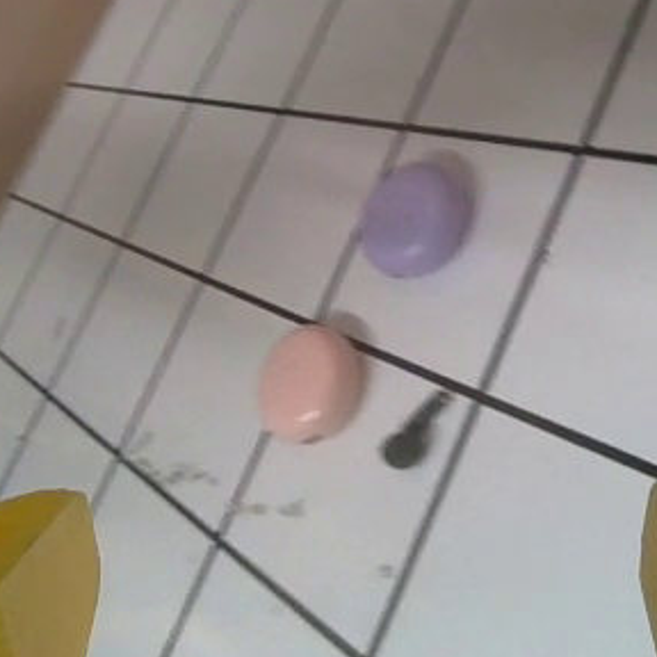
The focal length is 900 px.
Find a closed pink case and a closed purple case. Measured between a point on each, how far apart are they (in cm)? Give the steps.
Closed pink case: pixel (309, 379), depth ≈ 36.2 cm
Closed purple case: pixel (418, 217), depth ≈ 36.0 cm
Gap across the image ≈ 7.8 cm
Depth gap = 36.2 − 36.0 = 0.2 cm
Distance = √(gap across the image² + depth gap²) = √(7.8² + 0.2²) = 7.8 cm
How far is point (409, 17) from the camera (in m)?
0.45
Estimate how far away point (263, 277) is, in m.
0.45
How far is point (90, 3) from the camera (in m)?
0.79
